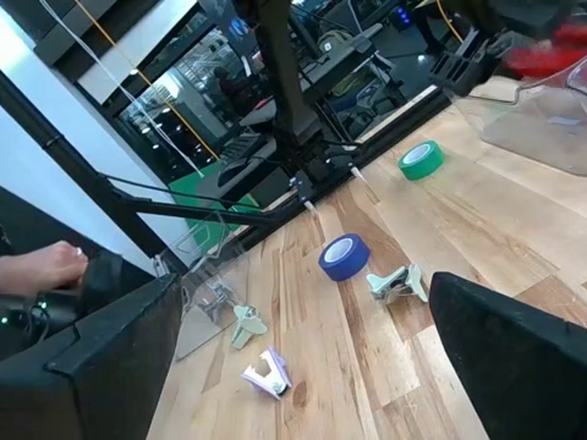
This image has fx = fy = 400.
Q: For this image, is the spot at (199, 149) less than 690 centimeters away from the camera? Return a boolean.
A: True
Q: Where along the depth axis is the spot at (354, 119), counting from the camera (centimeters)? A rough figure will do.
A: About 353 centimeters.
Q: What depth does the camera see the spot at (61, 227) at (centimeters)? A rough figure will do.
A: About 311 centimeters.
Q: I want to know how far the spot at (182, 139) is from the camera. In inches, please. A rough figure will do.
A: About 141 inches.
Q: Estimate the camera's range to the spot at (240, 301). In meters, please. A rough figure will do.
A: About 0.63 meters.
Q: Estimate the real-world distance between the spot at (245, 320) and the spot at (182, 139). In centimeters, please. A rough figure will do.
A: About 333 centimeters.
